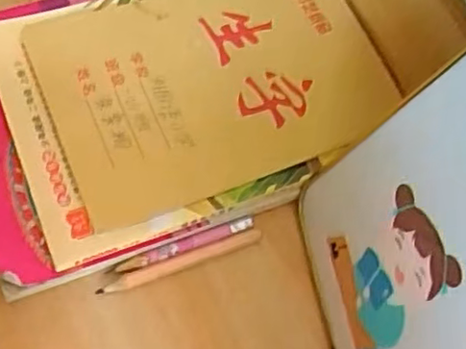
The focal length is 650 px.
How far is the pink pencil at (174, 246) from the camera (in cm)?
34.0
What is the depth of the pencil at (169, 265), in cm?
33.7
